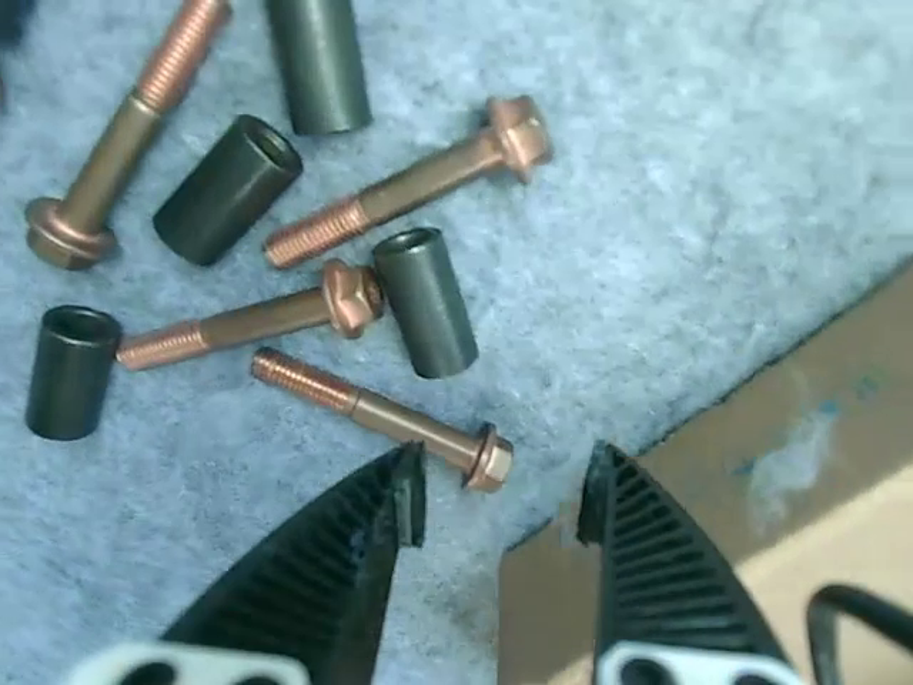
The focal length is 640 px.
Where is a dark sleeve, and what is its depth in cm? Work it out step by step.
Pixel: (424, 301)
Opposite edges: (402, 233), (449, 375)
Apparent size = sqrt((449 - 402)^2 + (375 - 233)^2) = 150 px
Physical size: about 3.7 cm
Distance from the camera = focal length * physical size / apparent size = 640 * 3.7 / 150 = 15.8 cm
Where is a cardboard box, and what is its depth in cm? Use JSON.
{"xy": [742, 428], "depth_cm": 16.2}
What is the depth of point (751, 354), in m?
0.17
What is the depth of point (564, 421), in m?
0.18
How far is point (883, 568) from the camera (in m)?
0.20
